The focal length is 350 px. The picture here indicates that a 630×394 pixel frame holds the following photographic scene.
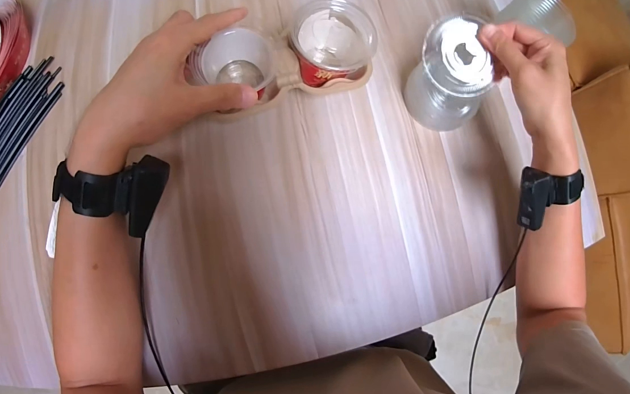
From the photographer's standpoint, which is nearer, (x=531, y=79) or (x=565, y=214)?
(x=531, y=79)

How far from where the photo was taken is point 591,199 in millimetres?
484

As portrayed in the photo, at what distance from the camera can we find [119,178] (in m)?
0.262

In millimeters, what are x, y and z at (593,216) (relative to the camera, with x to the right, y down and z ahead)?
(491, 46, 478)

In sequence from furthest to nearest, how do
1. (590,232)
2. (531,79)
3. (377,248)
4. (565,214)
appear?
(590,232), (377,248), (565,214), (531,79)

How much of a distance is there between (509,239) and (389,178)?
7.99 inches

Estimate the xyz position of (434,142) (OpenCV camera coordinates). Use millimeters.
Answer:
(161, -72, 451)

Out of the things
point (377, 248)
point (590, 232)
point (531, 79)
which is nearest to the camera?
point (531, 79)

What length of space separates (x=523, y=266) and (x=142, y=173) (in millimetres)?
433

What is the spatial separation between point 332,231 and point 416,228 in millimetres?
109

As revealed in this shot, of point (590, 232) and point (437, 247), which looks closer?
point (437, 247)

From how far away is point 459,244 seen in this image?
0.434 metres

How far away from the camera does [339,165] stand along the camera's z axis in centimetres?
43.0

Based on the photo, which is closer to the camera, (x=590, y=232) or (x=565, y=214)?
(x=565, y=214)

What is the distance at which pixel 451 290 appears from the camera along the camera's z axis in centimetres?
42.3

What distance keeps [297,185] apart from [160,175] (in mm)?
178

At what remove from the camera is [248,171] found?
1.341 ft

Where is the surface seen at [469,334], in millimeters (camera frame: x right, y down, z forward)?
(538, 503, 1096)

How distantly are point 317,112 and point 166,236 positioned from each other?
24.0 centimetres

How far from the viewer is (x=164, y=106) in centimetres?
26.1

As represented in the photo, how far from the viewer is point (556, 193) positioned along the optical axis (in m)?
0.321

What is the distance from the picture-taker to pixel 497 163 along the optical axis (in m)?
0.460

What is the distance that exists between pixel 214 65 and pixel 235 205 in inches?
6.33
